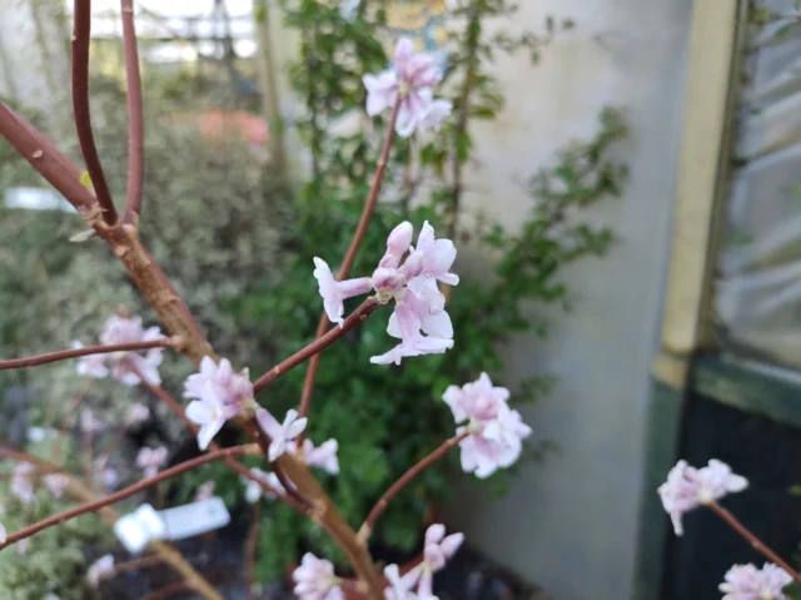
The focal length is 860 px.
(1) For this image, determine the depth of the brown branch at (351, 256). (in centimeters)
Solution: approximately 33.0 cm
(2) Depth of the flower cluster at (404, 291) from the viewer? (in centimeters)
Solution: approximately 25.9 cm
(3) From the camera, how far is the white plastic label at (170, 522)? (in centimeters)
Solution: approximately 54.6 cm
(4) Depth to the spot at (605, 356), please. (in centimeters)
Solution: approximately 63.4 cm
